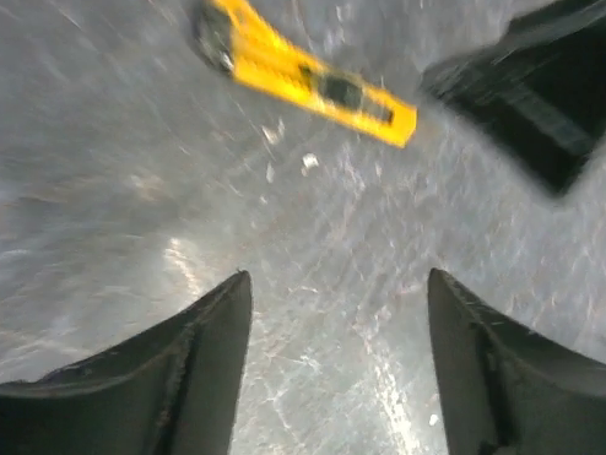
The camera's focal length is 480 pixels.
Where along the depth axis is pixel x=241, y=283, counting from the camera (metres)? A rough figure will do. 0.14 metres.
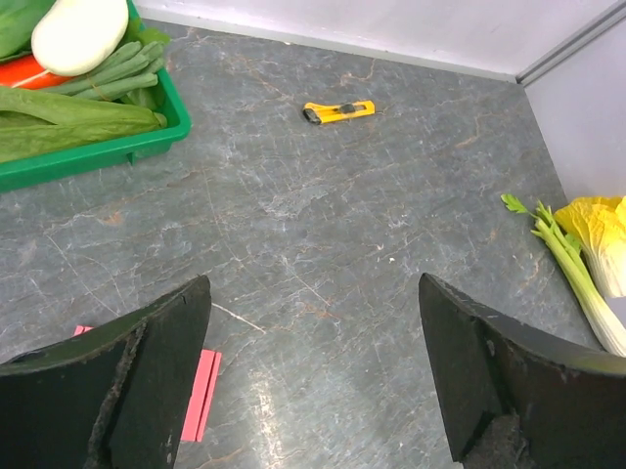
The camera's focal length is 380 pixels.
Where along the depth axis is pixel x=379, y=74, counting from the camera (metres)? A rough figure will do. 0.65 metres.
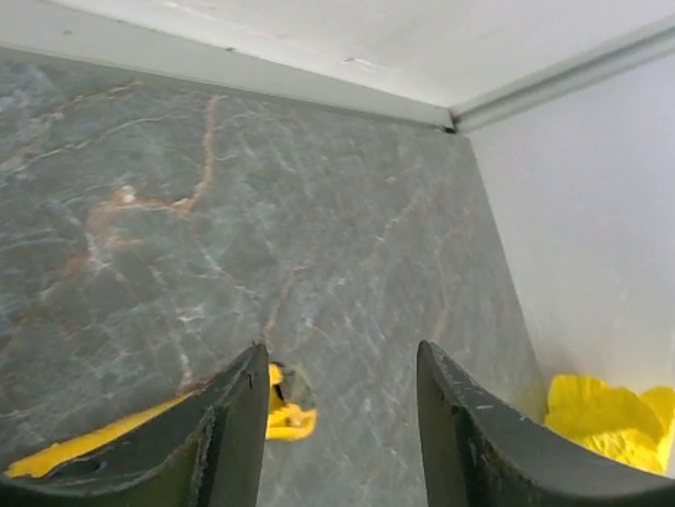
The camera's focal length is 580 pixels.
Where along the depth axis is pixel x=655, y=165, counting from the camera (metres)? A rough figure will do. 0.58 metres.
